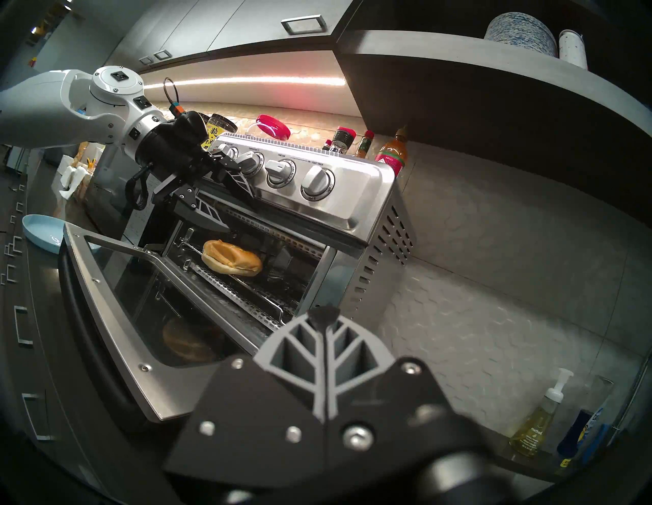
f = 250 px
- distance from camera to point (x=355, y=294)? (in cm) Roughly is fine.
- The camera is 33 cm from point (x=355, y=294).
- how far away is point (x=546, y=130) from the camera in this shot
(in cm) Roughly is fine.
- It's roughly 40 cm from the lens.
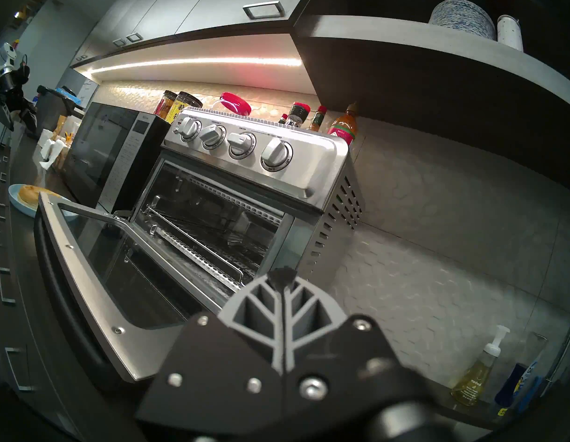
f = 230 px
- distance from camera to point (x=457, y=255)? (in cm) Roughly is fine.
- The camera is 53 cm from point (x=457, y=255).
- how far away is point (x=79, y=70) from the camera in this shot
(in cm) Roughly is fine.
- It's roughly 141 cm from the lens.
